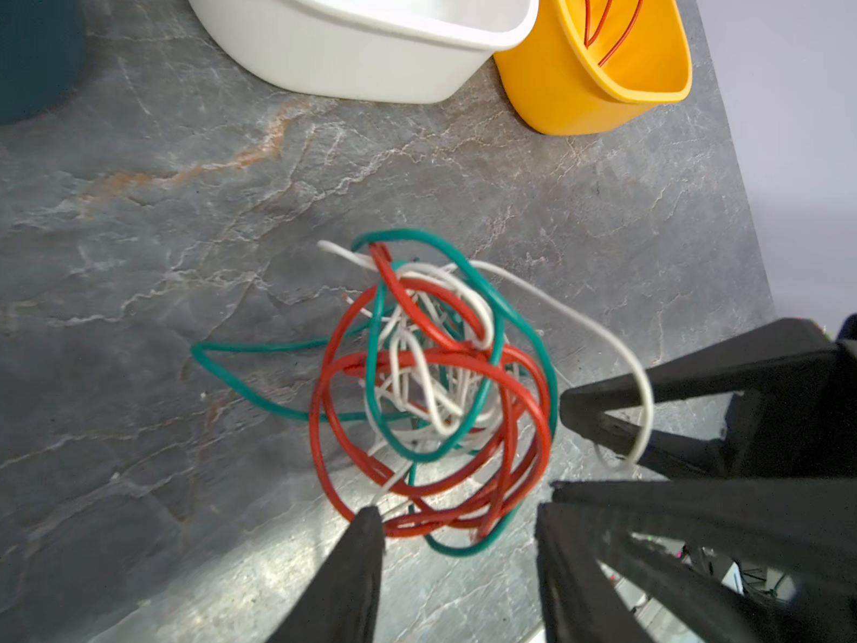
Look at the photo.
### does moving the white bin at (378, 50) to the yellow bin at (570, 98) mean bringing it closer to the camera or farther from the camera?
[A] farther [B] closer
[A]

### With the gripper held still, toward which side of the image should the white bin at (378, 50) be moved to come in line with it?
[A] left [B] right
[B]

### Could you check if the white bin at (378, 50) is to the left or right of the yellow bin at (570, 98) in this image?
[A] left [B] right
[A]

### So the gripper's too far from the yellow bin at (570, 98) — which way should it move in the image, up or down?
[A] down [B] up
[B]

